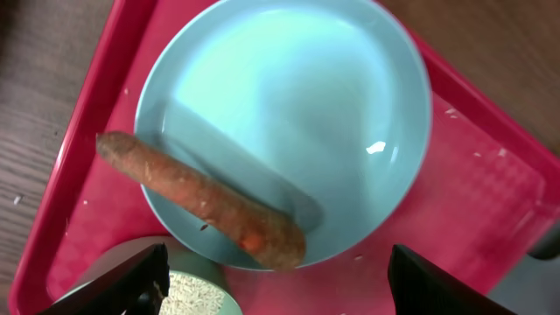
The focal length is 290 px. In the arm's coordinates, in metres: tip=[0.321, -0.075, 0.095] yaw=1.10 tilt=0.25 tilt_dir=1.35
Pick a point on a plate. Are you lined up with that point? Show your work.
Plate: pixel (284, 104)
Where the gripper would land: (241, 151)
Error right in the picture ≈ 0.029 m
Error up in the picture ≈ 0.029 m
Picture right, in the arm's axes = (cos(yaw), sin(yaw)) = (cos(1.10), sin(1.10)) = (0.454, 0.891)
Picture up, in the arm's axes = (-sin(yaw), cos(yaw)) = (-0.891, 0.454)
Move = error right * picture right + error up * picture up = 0.029 * (0.454, 0.891) + 0.029 * (-0.891, 0.454) = (-0.013, 0.039) m
New position = tip + move = (0.321, -0.075) + (-0.013, 0.039) = (0.308, -0.036) m
Distance to move = sqrt((-0.013)^2 + 0.039^2) = 0.041 m
Lined up (within 0.02 m)? 0.041 >= 0.02, so no
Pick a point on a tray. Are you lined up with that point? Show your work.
Tray: pixel (477, 210)
Where the gripper would land: (241, 151)
Error right in the picture ≈ 0.221 m
Error up in the picture ≈ -0.079 m
Picture right, in the arm's axes = (cos(yaw), sin(yaw)) = (cos(1.10), sin(1.10)) = (0.454, 0.891)
Picture up, in the arm's axes = (-sin(yaw), cos(yaw)) = (-0.891, 0.454)
Move = error right * picture right + error up * picture up = 0.221 * (0.454, 0.891) + (-0.079) * (-0.891, 0.454) = (0.171, 0.161) m
New position = tip + move = (0.321, -0.075) + (0.171, 0.161) = (0.492, 0.086) m
Distance to move = sqrt(0.171^2 + 0.161^2) = 0.235 m
Lined up (within 0.02 m)? 0.235 >= 0.02, so no
